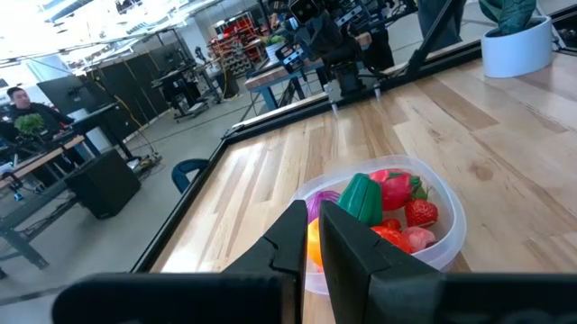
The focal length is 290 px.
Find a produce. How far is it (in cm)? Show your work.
Location: (359, 201)
Opposite edges: (347, 186), (382, 212)
Apparent size = sqrt((382 - 347)^2 + (212 - 186)^2) = 44 px
True size: about 4.4 cm
Depth = focal length * true size / apparent size = 290 * 4.4 / 44 = 29.0 cm
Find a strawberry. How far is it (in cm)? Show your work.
Location: (421, 212)
Opposite edges: (405, 213), (437, 213)
Apparent size = 437 - 405 = 32 px
True size: about 3.0 cm
Depth = focal length * true size / apparent size = 290 * 3.0 / 32 = 27.2 cm
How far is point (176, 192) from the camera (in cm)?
312.1
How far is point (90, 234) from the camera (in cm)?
302.9
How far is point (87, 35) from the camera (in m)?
4.592
